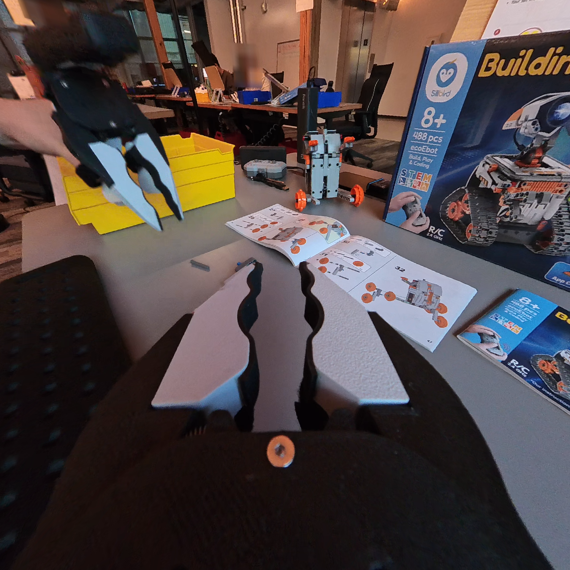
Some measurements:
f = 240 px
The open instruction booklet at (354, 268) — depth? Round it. ~32 cm.
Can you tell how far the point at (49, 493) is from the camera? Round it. ~14 cm.
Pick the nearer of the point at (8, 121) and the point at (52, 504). The point at (52, 504).
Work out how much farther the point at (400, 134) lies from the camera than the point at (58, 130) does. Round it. ~428 cm.
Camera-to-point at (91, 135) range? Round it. ~24 cm.
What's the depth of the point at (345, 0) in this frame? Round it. ~487 cm.
